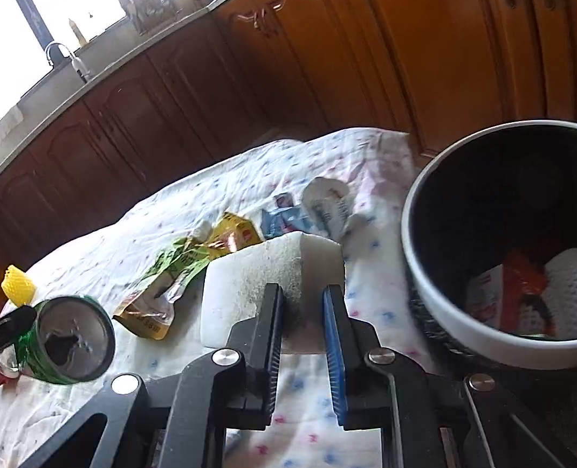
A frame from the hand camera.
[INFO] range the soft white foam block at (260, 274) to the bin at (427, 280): 10 cm
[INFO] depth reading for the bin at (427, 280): 18 cm
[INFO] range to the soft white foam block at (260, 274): 14 cm
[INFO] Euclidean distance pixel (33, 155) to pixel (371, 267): 157 cm
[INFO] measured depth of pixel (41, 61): 140 cm
